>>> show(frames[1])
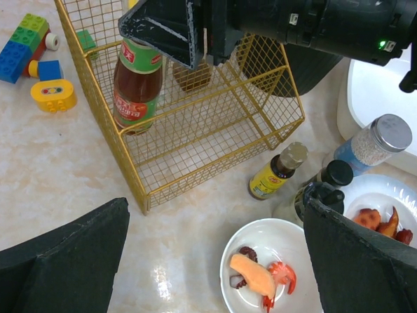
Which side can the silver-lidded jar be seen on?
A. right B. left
A. right
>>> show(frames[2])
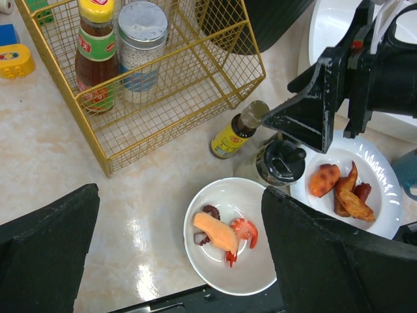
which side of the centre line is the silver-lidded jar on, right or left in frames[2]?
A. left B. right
A. left
